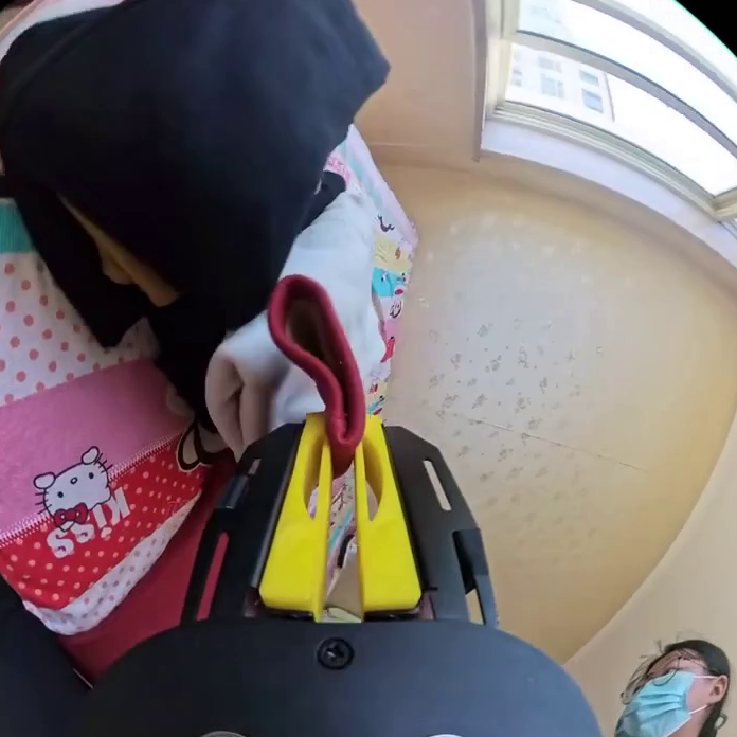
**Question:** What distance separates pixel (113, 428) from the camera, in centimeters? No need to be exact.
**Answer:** Its depth is about 25 centimeters.

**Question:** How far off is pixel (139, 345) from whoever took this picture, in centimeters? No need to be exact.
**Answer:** Pixel (139, 345) sits about 29 centimeters away.

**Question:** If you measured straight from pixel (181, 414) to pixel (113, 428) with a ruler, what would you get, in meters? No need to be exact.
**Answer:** ~0.12 meters

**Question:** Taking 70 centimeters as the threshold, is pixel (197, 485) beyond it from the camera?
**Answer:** no

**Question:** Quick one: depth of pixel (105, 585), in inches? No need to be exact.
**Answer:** Approximately 8 inches.

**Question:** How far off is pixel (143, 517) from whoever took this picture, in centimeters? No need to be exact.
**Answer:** I'd estimate 28 centimeters.

